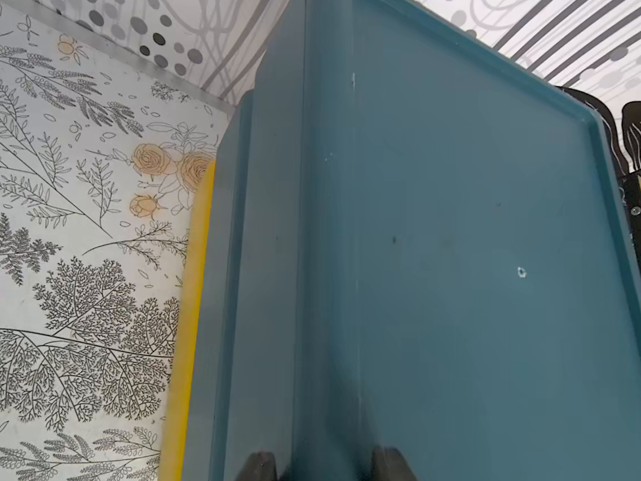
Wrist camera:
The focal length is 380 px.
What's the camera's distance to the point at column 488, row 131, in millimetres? 168 mm
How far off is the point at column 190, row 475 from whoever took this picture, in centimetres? 16.6 cm
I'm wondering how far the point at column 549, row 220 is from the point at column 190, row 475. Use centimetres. 19.5 cm
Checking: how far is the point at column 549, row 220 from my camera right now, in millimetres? 175 mm
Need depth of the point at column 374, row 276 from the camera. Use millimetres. 116 mm
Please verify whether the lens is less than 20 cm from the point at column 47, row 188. no
